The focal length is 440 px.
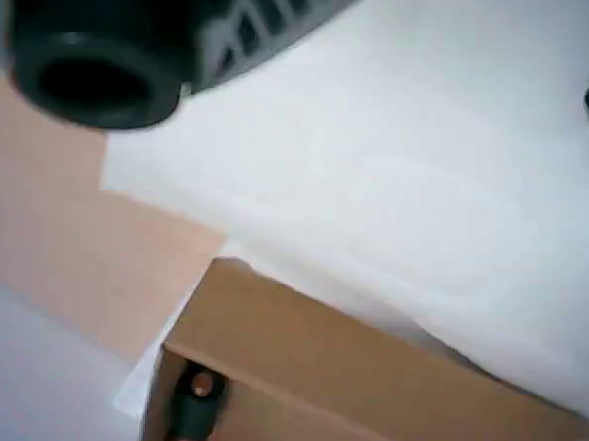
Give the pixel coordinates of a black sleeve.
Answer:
(95, 74)

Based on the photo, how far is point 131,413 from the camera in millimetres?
205

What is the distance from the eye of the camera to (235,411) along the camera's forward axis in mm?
201

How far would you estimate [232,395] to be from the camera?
198 millimetres

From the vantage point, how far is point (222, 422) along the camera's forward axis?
20.2 centimetres
